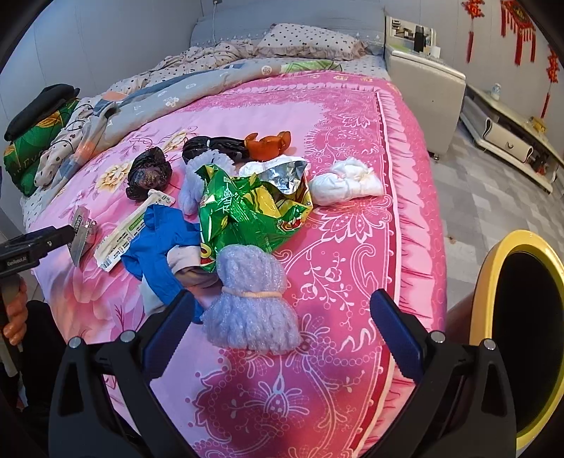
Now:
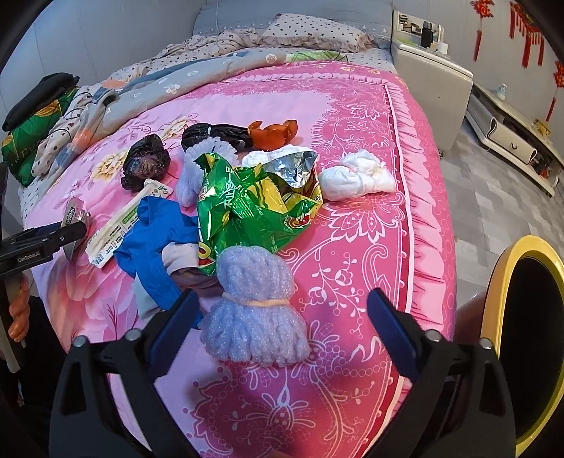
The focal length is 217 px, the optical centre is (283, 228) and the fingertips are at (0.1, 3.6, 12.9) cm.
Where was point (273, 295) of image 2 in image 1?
[266, 288]
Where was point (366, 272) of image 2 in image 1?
[354, 269]
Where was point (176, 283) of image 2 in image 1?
[180, 282]
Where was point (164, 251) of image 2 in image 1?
[169, 253]
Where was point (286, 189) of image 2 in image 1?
[279, 196]
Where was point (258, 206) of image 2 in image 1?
[253, 211]
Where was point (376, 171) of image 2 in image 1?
[363, 176]
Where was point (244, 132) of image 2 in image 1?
[241, 144]
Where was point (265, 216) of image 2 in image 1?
[259, 220]
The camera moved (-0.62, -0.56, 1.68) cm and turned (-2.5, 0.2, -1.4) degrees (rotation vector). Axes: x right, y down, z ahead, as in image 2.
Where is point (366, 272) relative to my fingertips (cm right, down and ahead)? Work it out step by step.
In image 1: (354, 269)
Lens distortion: too large to triangulate
Depth by eye ≈ 15.5 cm
Right of the camera ≈ 6.4 cm
Down from the camera ≈ 3.3 cm
From the fingertips = (right, down, depth) − fingertips = (6.4, 3.3, 15.5) − (0.1, 3.6, 12.9) = (6.3, -0.3, 2.6) cm
Between the fingers? no
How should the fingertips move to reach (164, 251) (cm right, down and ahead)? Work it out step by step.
In image 1: (169, 253)
Lens distortion: large, but it has little effect on this depth
With the camera's turn undone = (169, 253) rotated by (2.5, -0.2, 1.4) degrees = (168, 241)
Shift in y = 241 − 251 = -10 px
Pixels from centre = 241 − 228 = 13 px
Depth = (focal length × move down − pixels from centre × move ahead) ÷ shift = (217 × (-0.56) − 13 × 1.68) ÷ (-10) = (-121.52 − 21.84) ÷ (-10) = -143.36 ÷ (-10) = 14.3 cm
Right of the camera ≈ -8.8 cm
Down from the camera ≈ 1.7 cm
From the fingertips = (right, down, depth) − fingertips = (-8.8, 1.7, 14.3) − (0.1, 3.6, 12.9) = (-8.9, -1.9, 1.4) cm
Between the fingers? no
